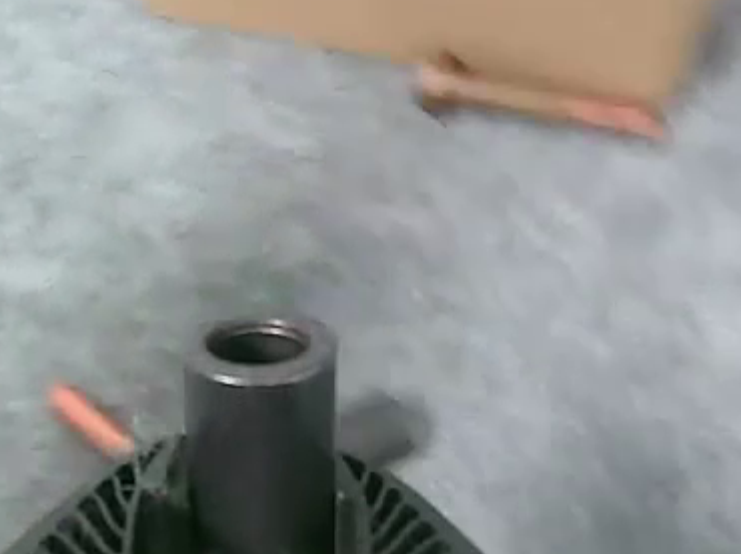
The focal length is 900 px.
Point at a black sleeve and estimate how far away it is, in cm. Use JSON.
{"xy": [257, 461], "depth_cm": 10.1}
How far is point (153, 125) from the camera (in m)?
0.31
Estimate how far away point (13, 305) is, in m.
0.28
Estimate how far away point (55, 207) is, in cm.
30.0
